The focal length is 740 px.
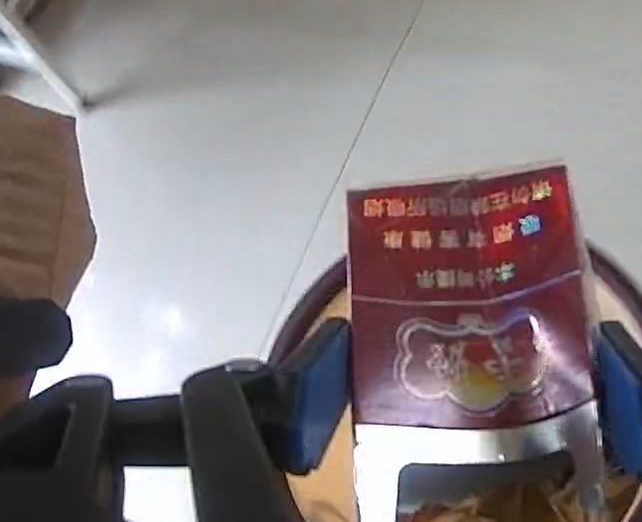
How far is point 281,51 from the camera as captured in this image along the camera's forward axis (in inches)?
49.93

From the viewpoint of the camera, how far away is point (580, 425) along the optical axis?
119mm

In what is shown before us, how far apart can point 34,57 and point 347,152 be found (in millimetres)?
642

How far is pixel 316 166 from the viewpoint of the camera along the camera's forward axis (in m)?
1.141

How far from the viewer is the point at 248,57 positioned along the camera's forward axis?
1.296m

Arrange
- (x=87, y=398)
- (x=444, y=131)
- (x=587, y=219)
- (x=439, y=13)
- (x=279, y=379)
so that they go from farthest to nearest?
(x=439, y=13) → (x=444, y=131) → (x=587, y=219) → (x=279, y=379) → (x=87, y=398)

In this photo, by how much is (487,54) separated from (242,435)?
110.2cm

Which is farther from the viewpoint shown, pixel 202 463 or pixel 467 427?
pixel 467 427

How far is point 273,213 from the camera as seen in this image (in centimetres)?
113.8

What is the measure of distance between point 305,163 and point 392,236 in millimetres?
1030

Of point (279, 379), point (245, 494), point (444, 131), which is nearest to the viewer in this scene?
point (245, 494)

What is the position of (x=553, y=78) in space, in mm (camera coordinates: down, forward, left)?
(-270, 1036, -341)

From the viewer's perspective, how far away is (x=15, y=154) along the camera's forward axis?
0.194 meters

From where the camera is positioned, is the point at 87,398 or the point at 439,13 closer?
the point at 87,398

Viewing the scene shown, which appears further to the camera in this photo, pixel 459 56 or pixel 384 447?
pixel 459 56

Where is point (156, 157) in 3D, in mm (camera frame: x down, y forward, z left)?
(-174, 1287, 295)

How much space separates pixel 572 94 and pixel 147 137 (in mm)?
747

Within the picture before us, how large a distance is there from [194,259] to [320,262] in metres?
0.221

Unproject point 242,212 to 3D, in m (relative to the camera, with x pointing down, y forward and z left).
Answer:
(-0.074, 1.162, 0.123)

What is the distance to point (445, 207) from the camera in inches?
5.08

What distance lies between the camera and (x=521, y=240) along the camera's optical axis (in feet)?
0.407

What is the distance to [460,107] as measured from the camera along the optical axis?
3.534 feet

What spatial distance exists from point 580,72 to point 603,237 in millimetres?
273
